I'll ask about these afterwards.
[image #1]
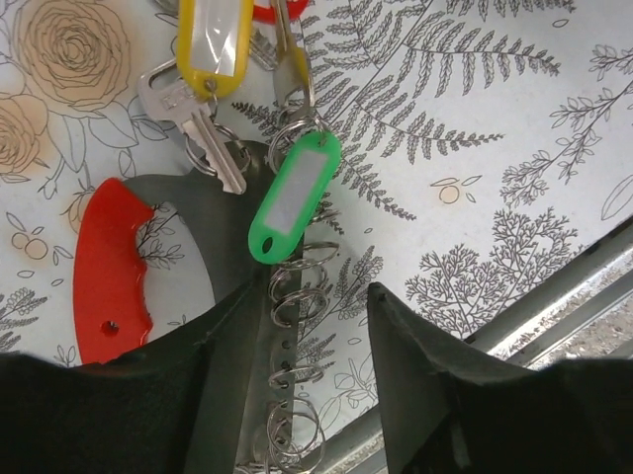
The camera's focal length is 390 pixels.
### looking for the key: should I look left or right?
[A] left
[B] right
A

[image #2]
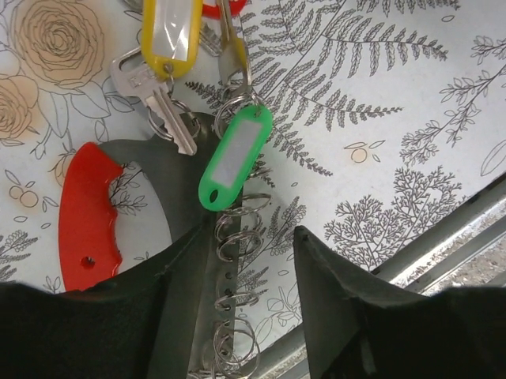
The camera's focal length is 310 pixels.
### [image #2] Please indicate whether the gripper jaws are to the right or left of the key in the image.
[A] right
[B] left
A

